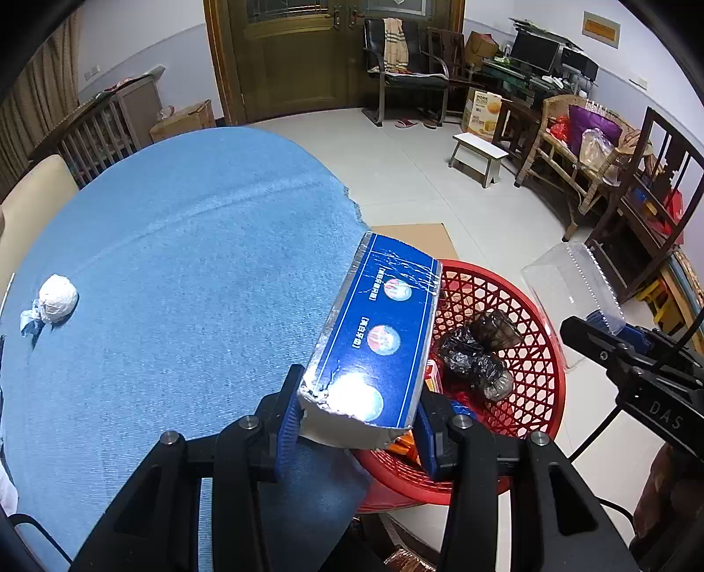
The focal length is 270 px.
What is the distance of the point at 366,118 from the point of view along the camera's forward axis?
1865 millimetres

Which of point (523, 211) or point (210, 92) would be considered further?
point (210, 92)

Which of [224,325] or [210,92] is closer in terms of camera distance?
[224,325]

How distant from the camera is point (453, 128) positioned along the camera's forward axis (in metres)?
1.80

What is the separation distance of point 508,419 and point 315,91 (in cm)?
260.8

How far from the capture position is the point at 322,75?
173.0 cm

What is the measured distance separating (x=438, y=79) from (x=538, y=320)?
2.03 metres

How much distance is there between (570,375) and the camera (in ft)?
2.32

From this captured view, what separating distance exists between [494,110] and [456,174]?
32.37 inches

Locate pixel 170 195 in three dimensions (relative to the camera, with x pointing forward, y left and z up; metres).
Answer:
(0.280, 0.240, 0.140)

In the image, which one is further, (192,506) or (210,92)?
(210,92)

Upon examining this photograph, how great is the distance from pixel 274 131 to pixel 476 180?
153.0 centimetres

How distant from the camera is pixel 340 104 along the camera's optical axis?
2014 millimetres

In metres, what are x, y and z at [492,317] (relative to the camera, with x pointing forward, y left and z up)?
(0.265, -0.154, -0.019)

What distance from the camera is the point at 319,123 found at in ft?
5.90

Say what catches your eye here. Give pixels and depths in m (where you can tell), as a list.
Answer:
- crumpled white paper ball [57,297]
- red mesh basket [541,352]
- blue-clothed table [175,246]: 0.224 m

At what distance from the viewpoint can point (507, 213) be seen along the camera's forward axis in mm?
1171

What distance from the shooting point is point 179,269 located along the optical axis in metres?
0.21
